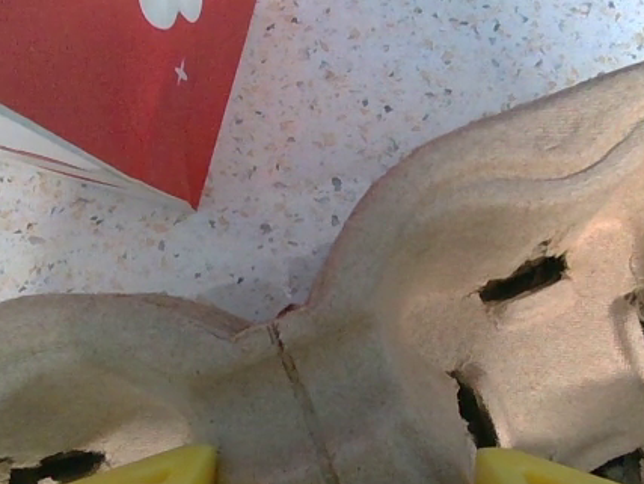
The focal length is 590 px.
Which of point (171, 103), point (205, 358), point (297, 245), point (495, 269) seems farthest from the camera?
point (297, 245)

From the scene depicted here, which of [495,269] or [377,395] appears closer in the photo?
[377,395]

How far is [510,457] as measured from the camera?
0.269ft

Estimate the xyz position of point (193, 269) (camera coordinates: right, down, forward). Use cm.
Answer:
(-4.1, 0.9, 18.9)

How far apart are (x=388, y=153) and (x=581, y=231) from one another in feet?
0.274

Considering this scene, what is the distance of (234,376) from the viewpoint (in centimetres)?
8.8

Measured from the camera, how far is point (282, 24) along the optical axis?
0.195 meters

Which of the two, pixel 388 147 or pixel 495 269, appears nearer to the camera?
pixel 495 269

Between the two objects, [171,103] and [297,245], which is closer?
[171,103]

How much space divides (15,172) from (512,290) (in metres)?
0.159

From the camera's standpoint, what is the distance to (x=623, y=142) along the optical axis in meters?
0.095

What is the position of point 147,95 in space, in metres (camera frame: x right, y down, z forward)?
(-0.039, -0.033, 0.134)

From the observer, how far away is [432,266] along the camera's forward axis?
0.344 ft

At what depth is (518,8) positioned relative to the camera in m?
0.194

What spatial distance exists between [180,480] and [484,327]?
7.5 cm

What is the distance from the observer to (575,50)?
192 millimetres

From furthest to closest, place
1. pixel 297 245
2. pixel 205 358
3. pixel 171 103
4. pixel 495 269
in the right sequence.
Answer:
pixel 297 245 > pixel 171 103 > pixel 495 269 > pixel 205 358

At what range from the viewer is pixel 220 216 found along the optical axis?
0.190 metres

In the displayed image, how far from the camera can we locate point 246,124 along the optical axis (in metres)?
0.193

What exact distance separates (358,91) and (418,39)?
0.086ft

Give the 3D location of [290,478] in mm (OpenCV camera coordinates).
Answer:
(-5, 34, 83)

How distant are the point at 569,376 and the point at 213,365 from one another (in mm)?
82
